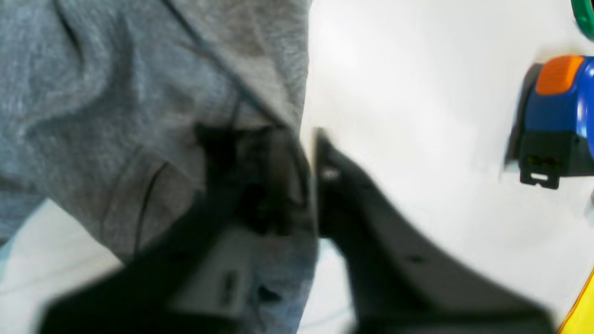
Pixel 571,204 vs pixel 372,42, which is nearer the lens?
Pixel 372,42
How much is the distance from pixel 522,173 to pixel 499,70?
Approximately 0.07 m
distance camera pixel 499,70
Approximately 0.17 m
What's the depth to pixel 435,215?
Approximately 0.19 m
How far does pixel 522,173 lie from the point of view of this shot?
Approximately 0.17 m
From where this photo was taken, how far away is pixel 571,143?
Approximately 0.15 m
